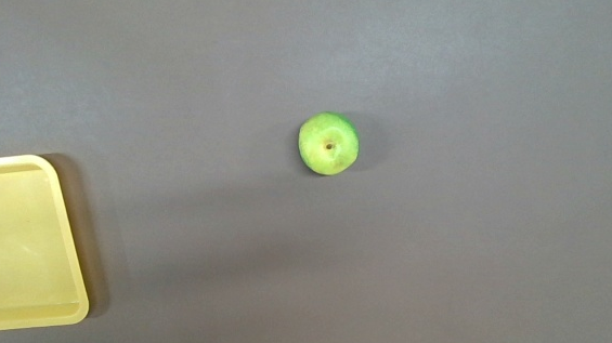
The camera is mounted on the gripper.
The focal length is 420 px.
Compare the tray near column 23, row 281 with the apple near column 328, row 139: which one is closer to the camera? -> apple
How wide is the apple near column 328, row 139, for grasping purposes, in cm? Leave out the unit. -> 8
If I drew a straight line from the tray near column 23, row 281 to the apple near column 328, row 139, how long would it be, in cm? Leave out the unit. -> 54
